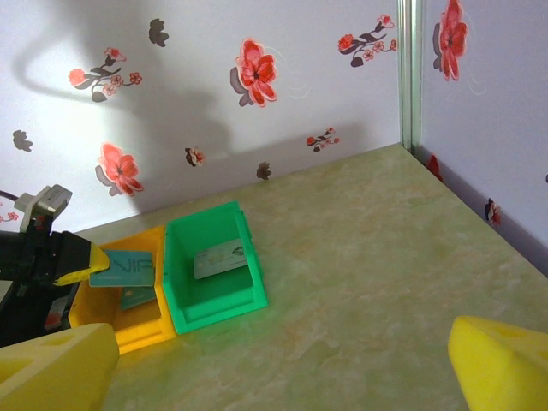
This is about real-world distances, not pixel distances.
Operator: how far away is pixel 327,118 from pixel 247,198
No need to be exact.
Robot: 9 inches
Operator: how far away is pixel 26,219 from pixel 72,344
No need to be exact.
Robot: 16 inches
Operator: how far away is pixel 455,354 from pixel 186,92
No need to be exact.
Robot: 24 inches
Operator: Pixel 247,198 is how far from the camera? No need to be exact.
Robot: 27 inches
Operator: Guess how far pixel 26,219 is from the lens. No need to be exact.
Robot: 16 inches
